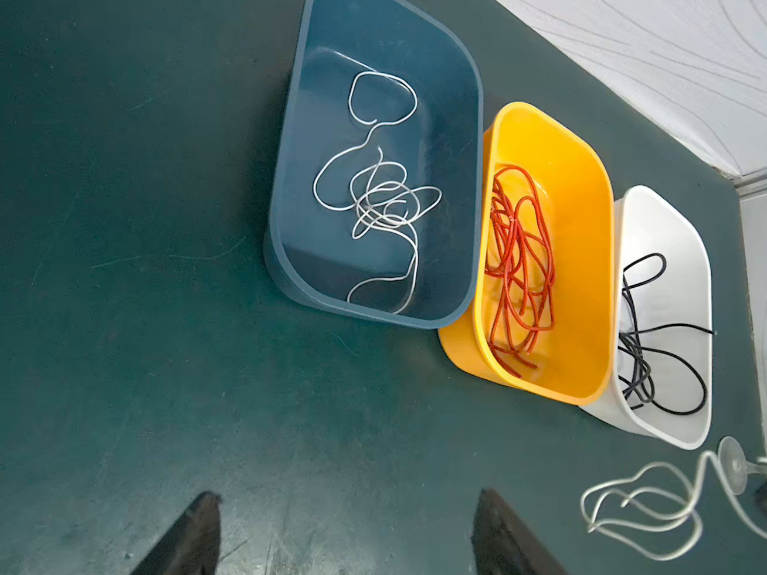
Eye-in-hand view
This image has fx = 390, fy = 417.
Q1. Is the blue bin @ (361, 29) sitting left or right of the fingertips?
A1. right

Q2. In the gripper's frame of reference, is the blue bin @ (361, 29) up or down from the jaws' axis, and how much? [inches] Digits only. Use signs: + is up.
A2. 4.9

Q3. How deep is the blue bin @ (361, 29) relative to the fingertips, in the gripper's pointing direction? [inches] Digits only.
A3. 12.8

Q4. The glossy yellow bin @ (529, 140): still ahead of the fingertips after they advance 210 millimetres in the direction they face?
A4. yes

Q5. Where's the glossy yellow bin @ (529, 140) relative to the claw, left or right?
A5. right

